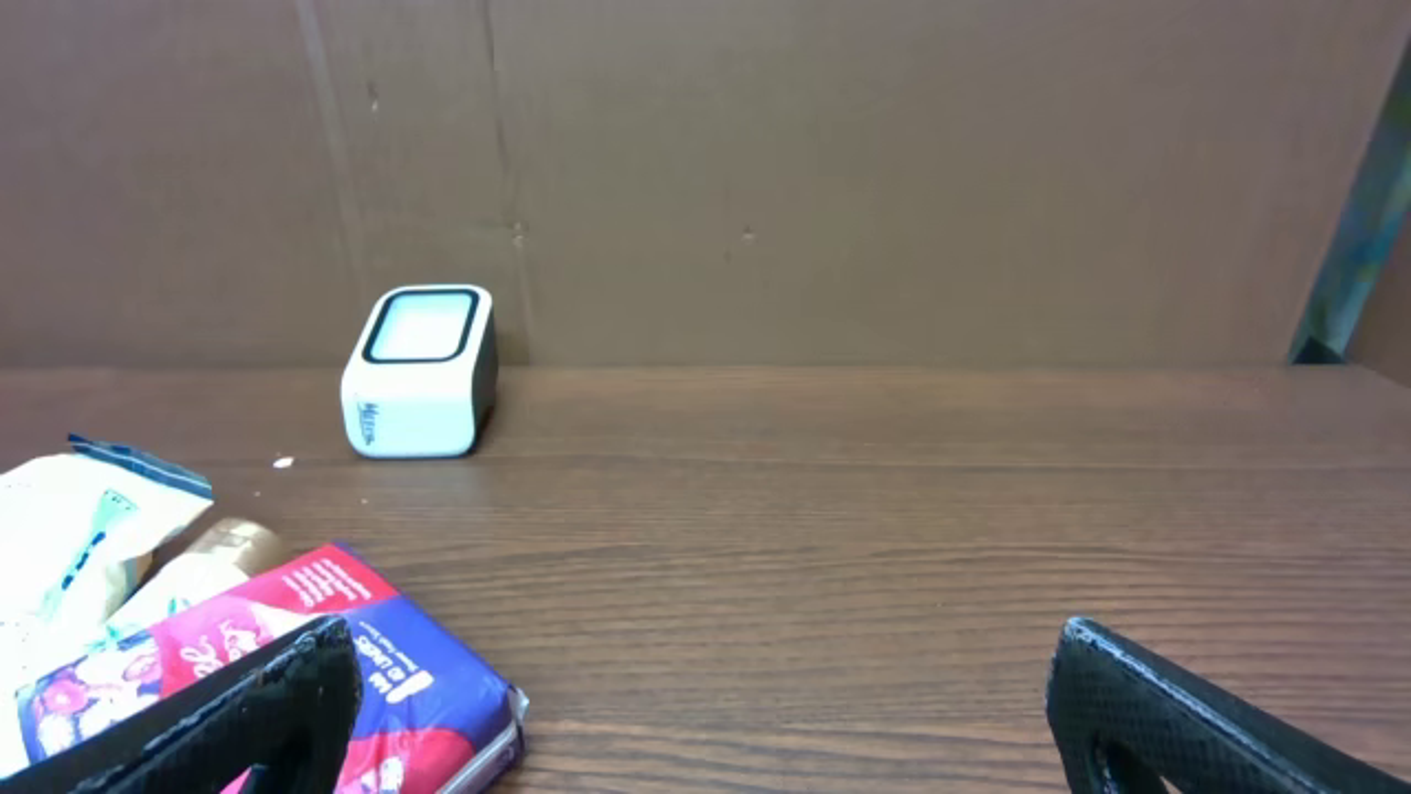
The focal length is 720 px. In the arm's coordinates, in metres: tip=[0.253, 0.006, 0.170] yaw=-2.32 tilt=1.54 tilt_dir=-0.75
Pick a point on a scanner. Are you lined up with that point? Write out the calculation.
Scanner: pixel (419, 369)
Where the gripper would land, going straight down: below the picture
Gap right in the picture ≈ -0.195 m
Gap up in the picture ≈ 0.376 m
Picture right, in the arm's axes = (cos(yaw), sin(yaw)) = (cos(-2.32), sin(-2.32)) = (-0.681, -0.732)
Picture up, in the arm's axes = (-sin(yaw), cos(yaw)) = (0.732, -0.681)
Move = gap right × picture right + gap up × picture up = -0.195 × (-0.681, -0.732) + 0.376 × (0.732, -0.681) = (0.408, -0.113) m
Goal = tip + move = (0.253, 0.006) + (0.408, -0.113) = (0.661, -0.107) m
Length of the move = √(0.408² + (-0.113)²) = 0.423 m
Lined up (within 0.02 m)? 0.423 ≥ 0.02, so no
